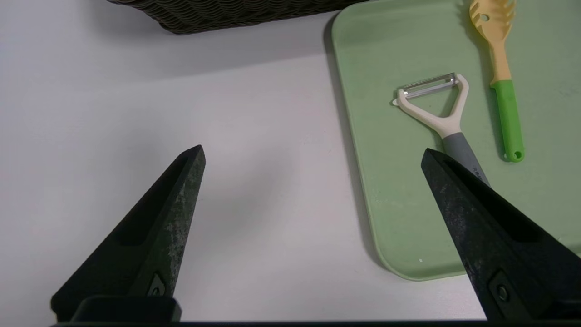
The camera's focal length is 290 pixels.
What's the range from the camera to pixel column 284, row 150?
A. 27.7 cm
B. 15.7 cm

A.

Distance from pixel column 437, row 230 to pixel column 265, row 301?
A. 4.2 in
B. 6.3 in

B.

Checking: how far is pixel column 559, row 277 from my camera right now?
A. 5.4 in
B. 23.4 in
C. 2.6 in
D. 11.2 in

C.

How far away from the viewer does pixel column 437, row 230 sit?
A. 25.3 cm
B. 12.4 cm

A.

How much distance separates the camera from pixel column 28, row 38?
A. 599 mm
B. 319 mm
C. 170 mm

B.

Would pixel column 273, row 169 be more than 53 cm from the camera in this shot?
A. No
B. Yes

A.

